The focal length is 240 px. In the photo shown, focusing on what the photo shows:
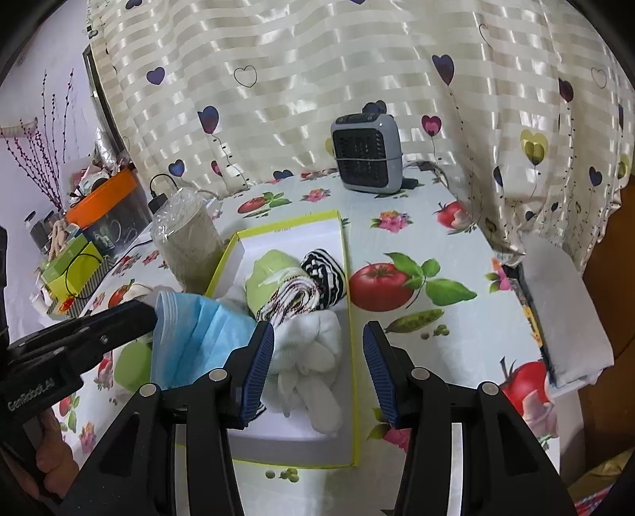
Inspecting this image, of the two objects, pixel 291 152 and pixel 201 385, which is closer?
pixel 201 385

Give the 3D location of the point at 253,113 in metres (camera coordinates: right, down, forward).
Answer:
(-0.133, -0.323, 0.430)

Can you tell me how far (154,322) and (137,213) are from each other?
2.393 ft

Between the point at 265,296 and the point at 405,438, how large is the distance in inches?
6.01

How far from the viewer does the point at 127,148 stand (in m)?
0.486

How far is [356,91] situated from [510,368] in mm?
505

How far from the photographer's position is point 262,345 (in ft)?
0.316

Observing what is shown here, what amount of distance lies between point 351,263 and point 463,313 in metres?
0.138

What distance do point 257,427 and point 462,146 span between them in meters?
0.567

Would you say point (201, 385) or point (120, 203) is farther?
point (120, 203)

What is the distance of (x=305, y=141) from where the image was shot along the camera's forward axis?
1.582 feet

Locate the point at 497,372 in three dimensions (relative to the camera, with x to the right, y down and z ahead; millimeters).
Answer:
(142, 83, 138)

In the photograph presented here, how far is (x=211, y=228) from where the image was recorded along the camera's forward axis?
0.292m

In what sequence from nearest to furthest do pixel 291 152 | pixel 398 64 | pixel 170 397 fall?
pixel 170 397 < pixel 398 64 < pixel 291 152

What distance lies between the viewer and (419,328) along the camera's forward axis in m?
0.194

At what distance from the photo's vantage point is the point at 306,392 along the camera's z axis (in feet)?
0.487

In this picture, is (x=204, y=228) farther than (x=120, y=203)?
No

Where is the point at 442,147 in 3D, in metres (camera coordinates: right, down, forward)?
(0.278, -0.261, 0.437)

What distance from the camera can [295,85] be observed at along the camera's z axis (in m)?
0.395

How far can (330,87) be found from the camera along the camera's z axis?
393mm

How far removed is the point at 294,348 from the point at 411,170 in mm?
428

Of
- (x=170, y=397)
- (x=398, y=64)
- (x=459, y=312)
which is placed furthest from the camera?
(x=398, y=64)

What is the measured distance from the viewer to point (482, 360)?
0.496 feet
